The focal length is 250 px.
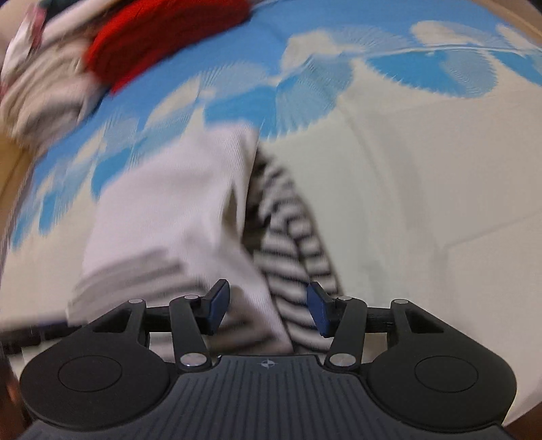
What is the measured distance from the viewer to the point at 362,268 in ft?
0.665

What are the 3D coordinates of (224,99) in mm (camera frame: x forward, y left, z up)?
(406, 75, 226)

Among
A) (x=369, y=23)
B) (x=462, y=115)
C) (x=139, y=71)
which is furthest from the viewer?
(x=139, y=71)

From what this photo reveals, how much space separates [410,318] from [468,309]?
0.474 ft

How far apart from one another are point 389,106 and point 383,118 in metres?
0.029

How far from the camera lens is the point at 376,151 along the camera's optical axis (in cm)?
25.1

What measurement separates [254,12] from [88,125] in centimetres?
70.3

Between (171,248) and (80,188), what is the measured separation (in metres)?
0.508

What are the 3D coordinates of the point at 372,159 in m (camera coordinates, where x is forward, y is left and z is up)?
(0.248, -0.112, 0.072)

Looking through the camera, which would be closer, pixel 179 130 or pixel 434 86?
pixel 434 86

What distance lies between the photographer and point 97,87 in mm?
682

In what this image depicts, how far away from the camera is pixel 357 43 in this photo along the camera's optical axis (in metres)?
0.373

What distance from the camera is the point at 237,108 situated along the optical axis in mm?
376

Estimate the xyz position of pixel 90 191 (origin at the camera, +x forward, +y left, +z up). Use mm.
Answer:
(440, 374, 76)

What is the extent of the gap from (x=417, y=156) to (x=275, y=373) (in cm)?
26.5

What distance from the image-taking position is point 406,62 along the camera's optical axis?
1.013 feet

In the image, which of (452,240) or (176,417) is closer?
(176,417)

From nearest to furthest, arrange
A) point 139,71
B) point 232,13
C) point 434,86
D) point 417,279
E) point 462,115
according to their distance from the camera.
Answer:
point 417,279 < point 462,115 < point 434,86 < point 232,13 < point 139,71

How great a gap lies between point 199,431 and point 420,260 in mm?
210

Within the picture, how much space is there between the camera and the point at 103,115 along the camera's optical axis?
2.098 ft

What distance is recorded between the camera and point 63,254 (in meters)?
0.382

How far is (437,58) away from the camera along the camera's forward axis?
295 mm

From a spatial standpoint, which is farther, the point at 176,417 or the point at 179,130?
the point at 179,130
